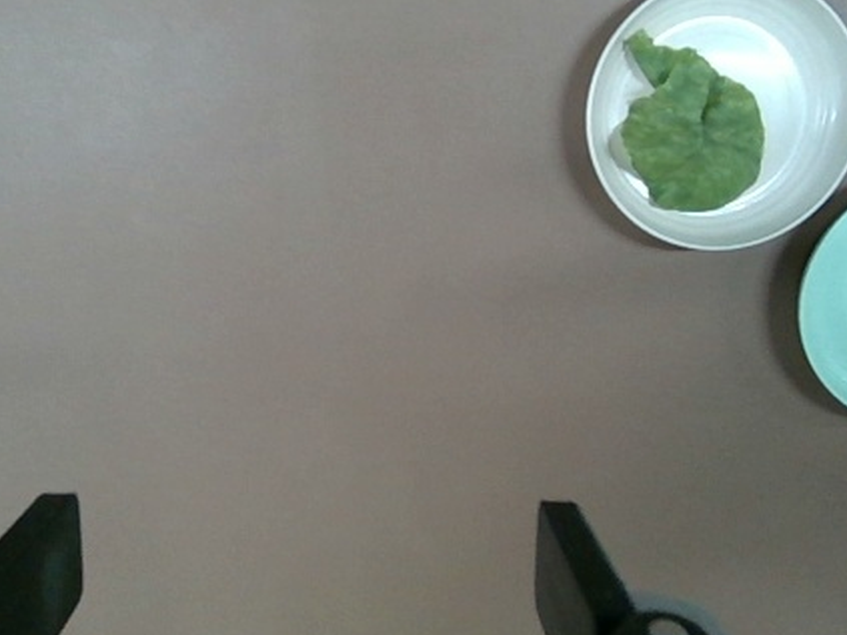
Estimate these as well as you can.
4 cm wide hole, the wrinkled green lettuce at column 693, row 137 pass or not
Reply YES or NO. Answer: NO.
